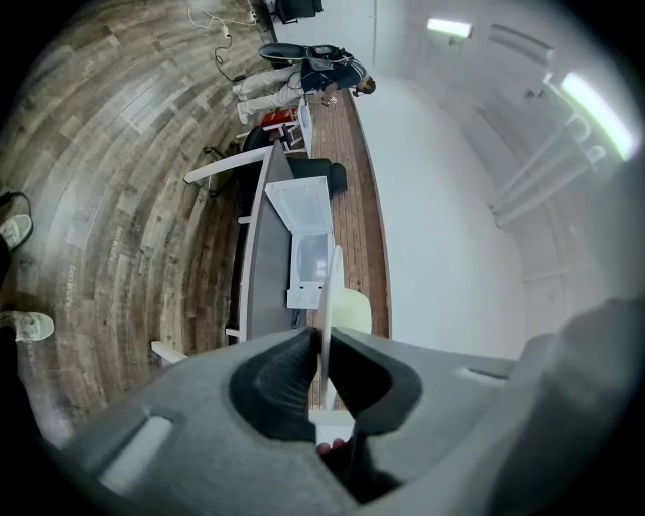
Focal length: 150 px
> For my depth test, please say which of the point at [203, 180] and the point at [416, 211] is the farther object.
point at [416, 211]
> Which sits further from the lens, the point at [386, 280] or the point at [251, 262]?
point at [386, 280]
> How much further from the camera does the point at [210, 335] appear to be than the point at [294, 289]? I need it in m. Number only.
0.204
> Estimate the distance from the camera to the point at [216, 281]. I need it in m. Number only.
1.162
